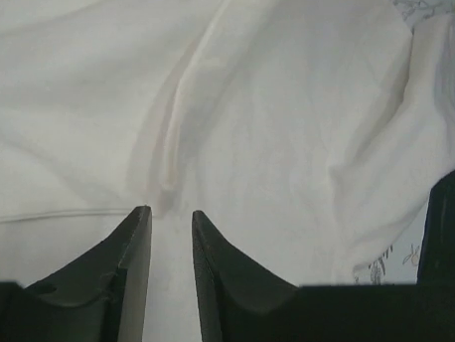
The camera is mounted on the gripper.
Along the tool axis, the white cloth at (123, 69) sits beyond the tool tip by 4 inches.
Compared with the fingertips, the white cloth at (123, 69) sits off to the side by 1 inch to the left.
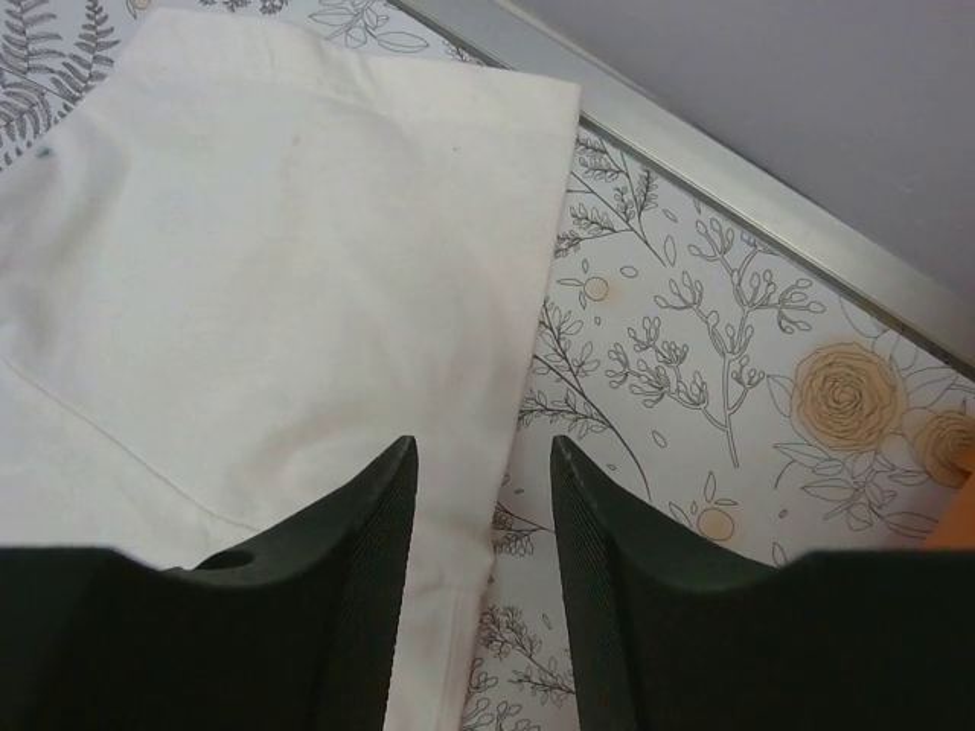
Along the tool axis, the cloth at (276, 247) sits beyond the tool tip by 4 inches.
Compared with the fingertips, the cloth sits off to the side by 3 inches to the left.
